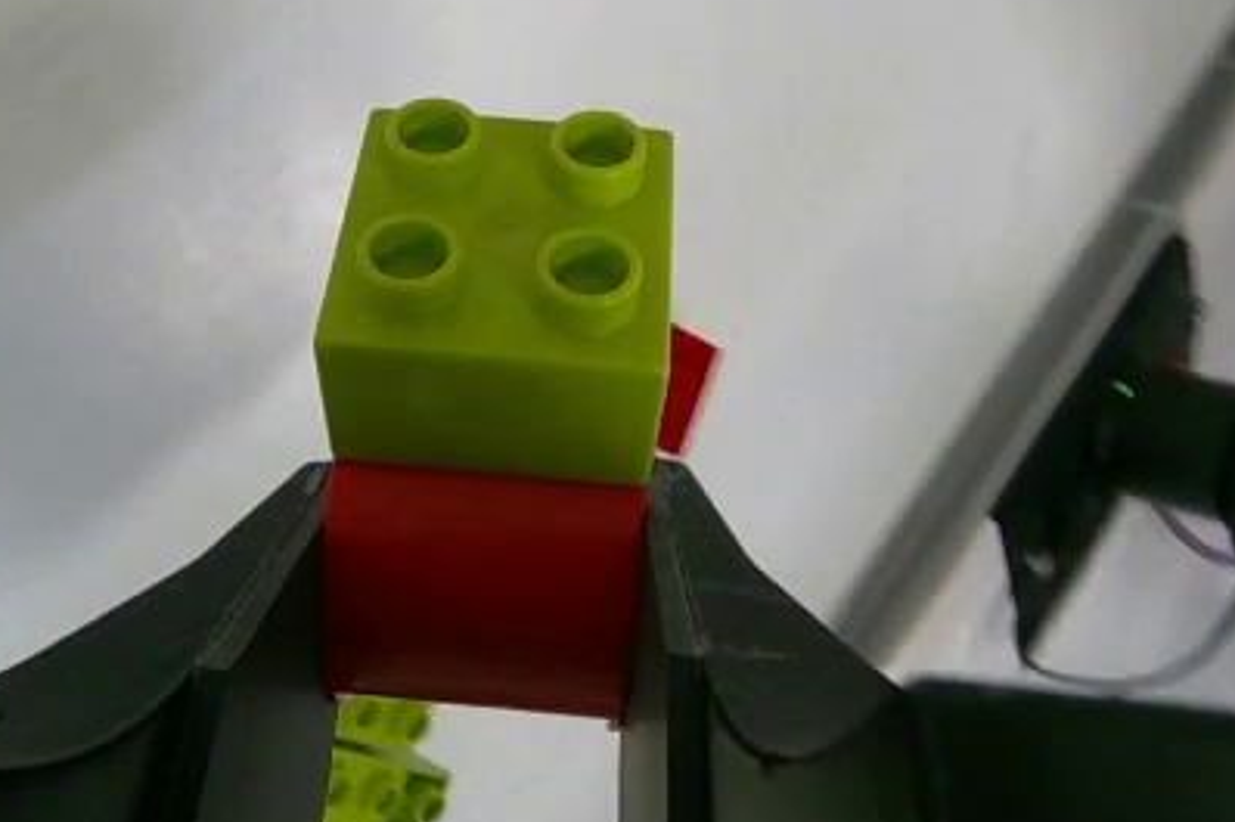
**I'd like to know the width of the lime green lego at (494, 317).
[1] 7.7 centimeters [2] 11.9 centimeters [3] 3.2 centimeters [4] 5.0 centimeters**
[3] 3.2 centimeters

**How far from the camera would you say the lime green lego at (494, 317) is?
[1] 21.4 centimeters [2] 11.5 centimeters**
[2] 11.5 centimeters

